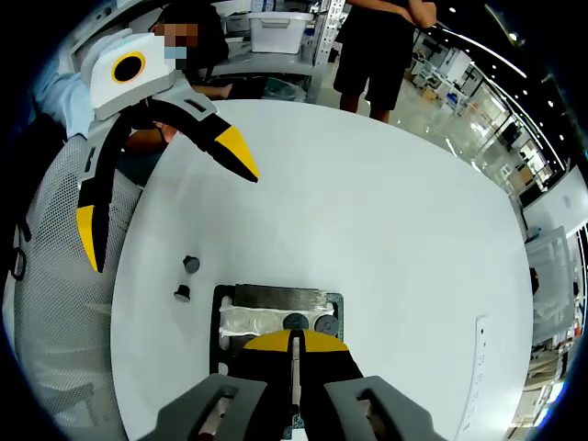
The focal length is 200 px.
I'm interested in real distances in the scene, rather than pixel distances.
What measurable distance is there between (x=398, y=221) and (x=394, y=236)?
0.028m

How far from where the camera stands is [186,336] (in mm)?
163

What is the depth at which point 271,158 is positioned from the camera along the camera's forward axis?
27.5 cm

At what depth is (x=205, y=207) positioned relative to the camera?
227mm

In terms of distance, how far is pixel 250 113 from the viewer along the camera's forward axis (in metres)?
0.321

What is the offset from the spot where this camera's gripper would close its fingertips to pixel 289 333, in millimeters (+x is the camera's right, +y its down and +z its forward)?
(-8, -7, -29)

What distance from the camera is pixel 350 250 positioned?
0.760ft

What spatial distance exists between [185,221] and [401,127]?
2278 mm

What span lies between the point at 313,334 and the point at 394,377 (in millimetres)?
184

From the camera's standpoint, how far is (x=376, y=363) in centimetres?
17.8

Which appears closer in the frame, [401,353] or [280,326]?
[280,326]

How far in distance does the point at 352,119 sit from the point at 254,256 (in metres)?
0.352

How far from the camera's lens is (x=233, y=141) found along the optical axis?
13.1 centimetres

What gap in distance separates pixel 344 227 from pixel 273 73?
139.3cm

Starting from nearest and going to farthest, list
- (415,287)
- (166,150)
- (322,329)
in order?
(322,329)
(415,287)
(166,150)

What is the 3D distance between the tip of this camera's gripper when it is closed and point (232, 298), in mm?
91

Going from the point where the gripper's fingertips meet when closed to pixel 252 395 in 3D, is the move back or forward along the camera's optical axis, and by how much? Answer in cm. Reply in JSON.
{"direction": "back", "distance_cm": 8.0}

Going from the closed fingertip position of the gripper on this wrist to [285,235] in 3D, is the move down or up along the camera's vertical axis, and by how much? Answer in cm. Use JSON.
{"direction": "up", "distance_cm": 5.9}

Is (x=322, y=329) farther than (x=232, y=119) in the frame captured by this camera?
No

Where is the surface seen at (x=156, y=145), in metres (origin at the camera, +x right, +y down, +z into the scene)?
(-0.453, -0.285, 0.458)

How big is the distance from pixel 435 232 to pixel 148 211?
447 millimetres

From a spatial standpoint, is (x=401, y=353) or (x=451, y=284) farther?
(x=451, y=284)

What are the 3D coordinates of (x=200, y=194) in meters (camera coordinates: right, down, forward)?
(-0.129, -0.053, 0.234)

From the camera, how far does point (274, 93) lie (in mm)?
1044

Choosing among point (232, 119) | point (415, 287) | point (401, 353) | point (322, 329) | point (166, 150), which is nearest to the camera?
point (322, 329)

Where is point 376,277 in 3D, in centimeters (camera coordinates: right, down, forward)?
(9.8, 5.4, 22.2)

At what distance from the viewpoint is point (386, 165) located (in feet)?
1.014
